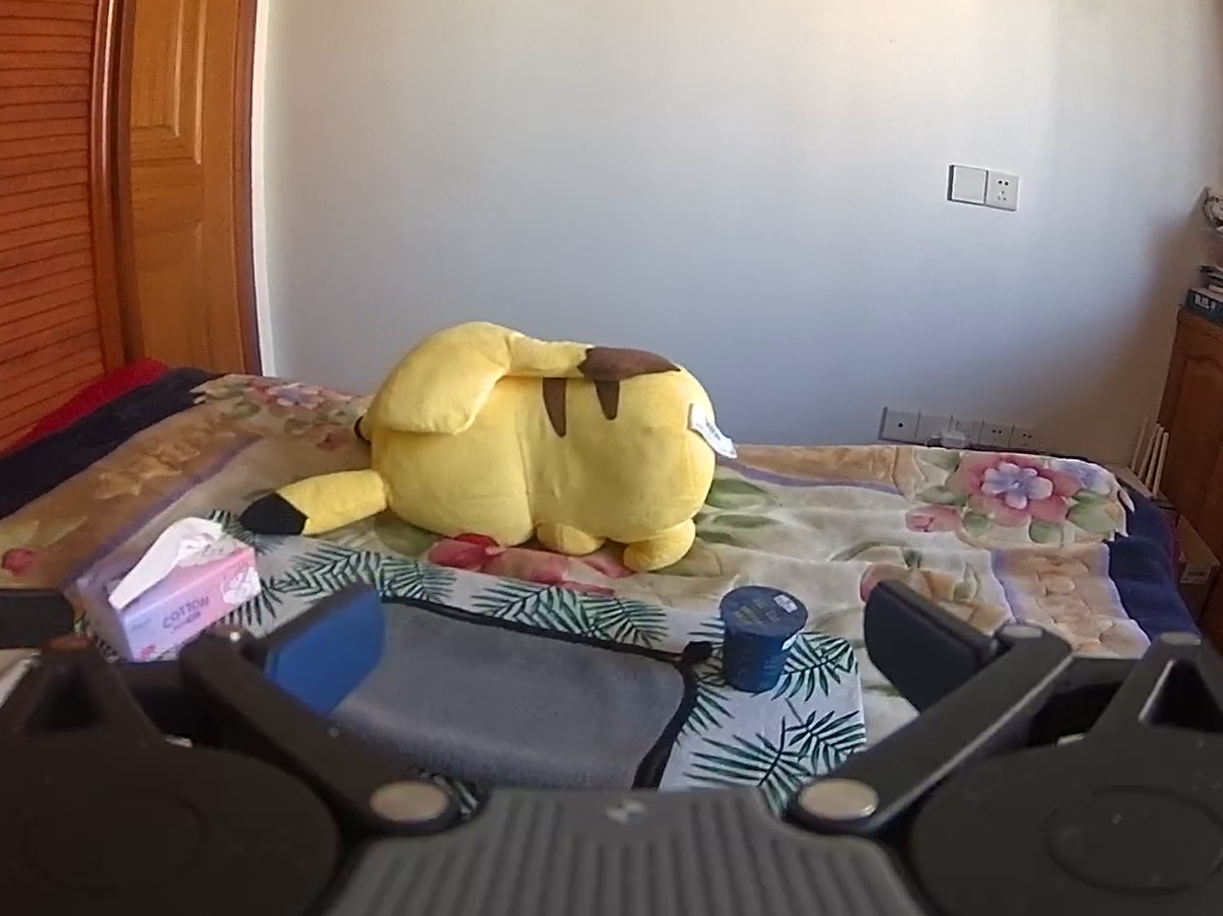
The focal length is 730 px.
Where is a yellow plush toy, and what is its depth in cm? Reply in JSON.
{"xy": [506, 434], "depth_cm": 74.7}
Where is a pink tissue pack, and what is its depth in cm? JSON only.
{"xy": [150, 604], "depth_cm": 48.1}
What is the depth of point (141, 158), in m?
1.371
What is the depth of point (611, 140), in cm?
160.9
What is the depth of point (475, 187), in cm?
171.4
